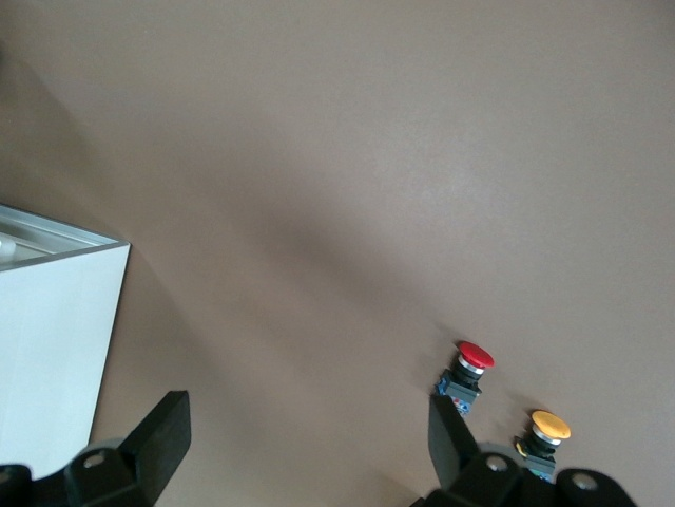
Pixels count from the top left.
distance the surface at column 308, row 386 to the surface at column 132, row 336 - 22.0 centimeters
nearest pick (the surface at column 5, row 358, the surface at column 247, row 150) - the surface at column 5, row 358
depth to the surface at column 388, row 377 - 46.5 centimeters
real distance the surface at column 429, row 279 to the surface at column 247, row 150 - 24.1 centimeters
viewer distance to the surface at column 308, row 386 - 47.6 centimeters
lens-to-surface at column 132, row 336 distance - 48.8 centimeters
measured depth of the surface at column 429, row 279 - 44.3 centimeters
